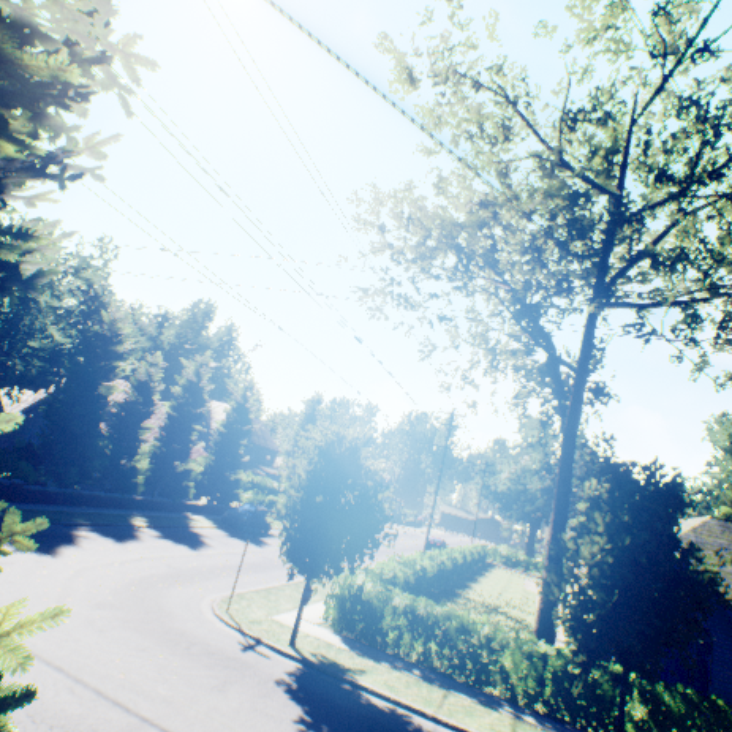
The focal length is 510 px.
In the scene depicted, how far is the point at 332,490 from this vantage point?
49.6 feet

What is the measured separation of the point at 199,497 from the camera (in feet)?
138

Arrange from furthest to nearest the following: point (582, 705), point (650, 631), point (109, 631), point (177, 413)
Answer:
point (177, 413)
point (582, 705)
point (109, 631)
point (650, 631)

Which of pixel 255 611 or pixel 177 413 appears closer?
pixel 255 611

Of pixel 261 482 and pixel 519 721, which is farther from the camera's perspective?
pixel 261 482

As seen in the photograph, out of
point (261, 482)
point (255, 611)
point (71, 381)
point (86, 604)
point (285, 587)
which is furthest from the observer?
point (261, 482)

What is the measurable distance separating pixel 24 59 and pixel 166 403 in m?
34.2

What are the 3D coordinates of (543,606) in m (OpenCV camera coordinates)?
(6.02, 8.19, 18.05)

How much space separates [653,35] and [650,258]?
7.03 m

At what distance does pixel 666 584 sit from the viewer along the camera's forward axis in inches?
466

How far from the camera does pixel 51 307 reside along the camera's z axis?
28.9 m

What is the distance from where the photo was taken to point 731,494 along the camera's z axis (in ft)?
200

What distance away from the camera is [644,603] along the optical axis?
1177 cm

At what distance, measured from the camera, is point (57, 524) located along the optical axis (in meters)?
21.0

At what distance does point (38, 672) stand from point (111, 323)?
21.3 meters

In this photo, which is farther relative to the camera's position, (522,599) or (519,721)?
(522,599)

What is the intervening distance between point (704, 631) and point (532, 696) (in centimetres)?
1676

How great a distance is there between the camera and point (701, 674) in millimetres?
21393

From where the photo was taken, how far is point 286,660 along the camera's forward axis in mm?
13465

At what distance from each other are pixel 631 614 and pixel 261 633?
9503mm

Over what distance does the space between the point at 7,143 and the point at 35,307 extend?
90.3 feet

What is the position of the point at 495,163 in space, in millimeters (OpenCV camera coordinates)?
(4967, -7846, 19342)

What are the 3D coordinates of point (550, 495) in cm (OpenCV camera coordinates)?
(2824, 1973, 8011)
